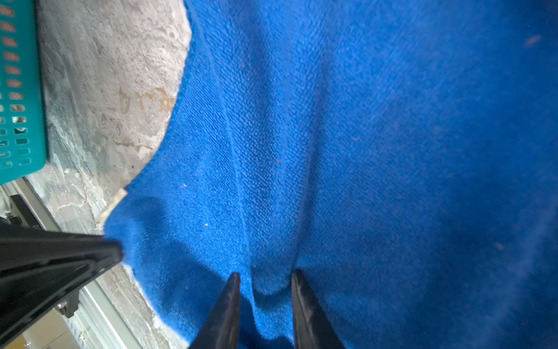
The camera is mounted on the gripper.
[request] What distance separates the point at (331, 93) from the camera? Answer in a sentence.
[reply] That's 7.1 centimetres.
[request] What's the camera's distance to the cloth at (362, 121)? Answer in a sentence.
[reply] I'd say 7.0 centimetres.
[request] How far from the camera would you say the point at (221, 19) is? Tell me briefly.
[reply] 7.5 centimetres or so.
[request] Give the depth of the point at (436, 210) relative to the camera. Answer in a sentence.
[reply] I'd estimate 6.8 centimetres.
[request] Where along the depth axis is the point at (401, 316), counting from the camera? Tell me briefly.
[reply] About 7.7 centimetres.
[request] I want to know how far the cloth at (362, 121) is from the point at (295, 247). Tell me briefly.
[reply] Roughly 5.4 centimetres.
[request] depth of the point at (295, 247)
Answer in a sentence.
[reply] I'd say 8.4 centimetres.
